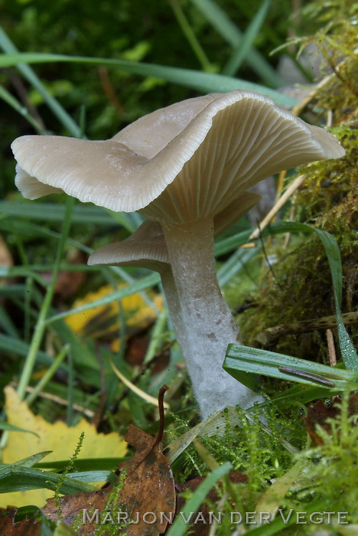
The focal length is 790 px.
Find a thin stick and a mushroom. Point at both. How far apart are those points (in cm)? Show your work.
Thin stick: at (277, 207), depth ≈ 17.7 cm
Mushroom: at (182, 201), depth ≈ 14.3 cm
Difference in the image plane ≈ 2.2 cm
Depth difference = 17.7 - 14.3 = 3.4 cm
Total distance = √(difference in the image plane² + depth difference²) = √(2.2² + 3.4²) = 4.0 cm
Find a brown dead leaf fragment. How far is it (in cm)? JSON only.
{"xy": [131, 498], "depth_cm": 13.0}
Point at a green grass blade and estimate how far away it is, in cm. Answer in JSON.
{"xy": [112, 296], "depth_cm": 18.1}
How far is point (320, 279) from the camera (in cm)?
16.2
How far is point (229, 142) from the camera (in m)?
0.136
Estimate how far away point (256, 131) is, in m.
0.135
